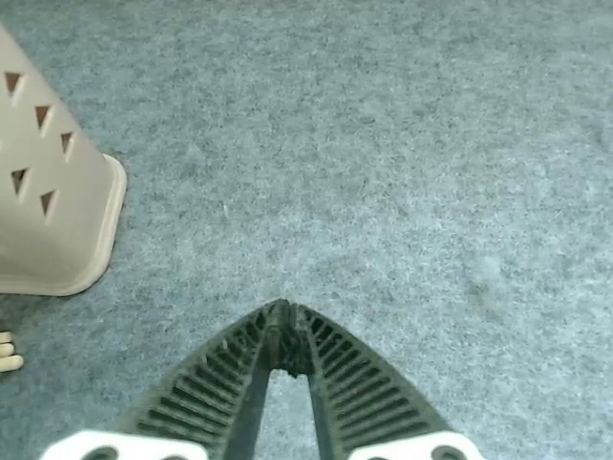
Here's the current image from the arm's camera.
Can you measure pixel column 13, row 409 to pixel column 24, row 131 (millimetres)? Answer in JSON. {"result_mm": 111}
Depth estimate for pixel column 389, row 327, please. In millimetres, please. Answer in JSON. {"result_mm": 184}
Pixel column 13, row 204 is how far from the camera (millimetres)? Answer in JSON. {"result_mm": 142}
